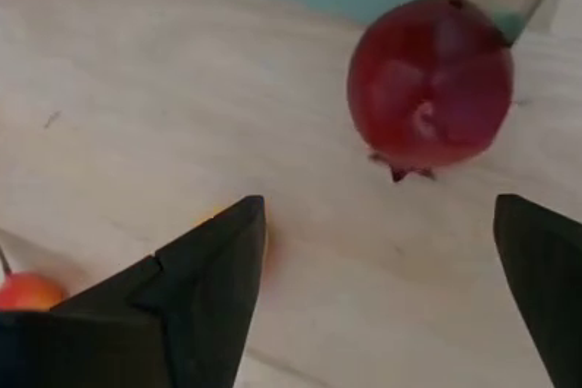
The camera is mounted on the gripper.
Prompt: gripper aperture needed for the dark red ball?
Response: 4.5 centimetres.

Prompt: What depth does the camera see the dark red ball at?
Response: 11.8 centimetres.

